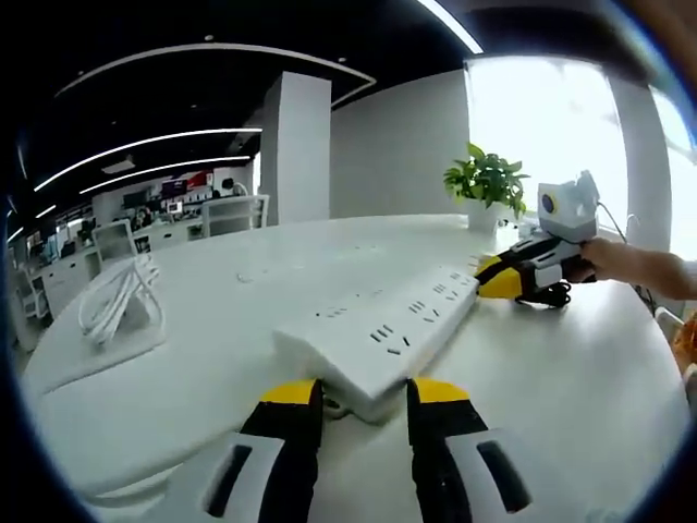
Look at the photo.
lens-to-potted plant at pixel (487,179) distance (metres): 0.71
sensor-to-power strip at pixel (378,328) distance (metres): 0.14
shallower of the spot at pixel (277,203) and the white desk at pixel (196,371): white desk at pixel (196,371)
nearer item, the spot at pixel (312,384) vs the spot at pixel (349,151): spot at pixel (312,384)
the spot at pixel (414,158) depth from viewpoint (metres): 2.38
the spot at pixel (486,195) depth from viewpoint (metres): 0.72
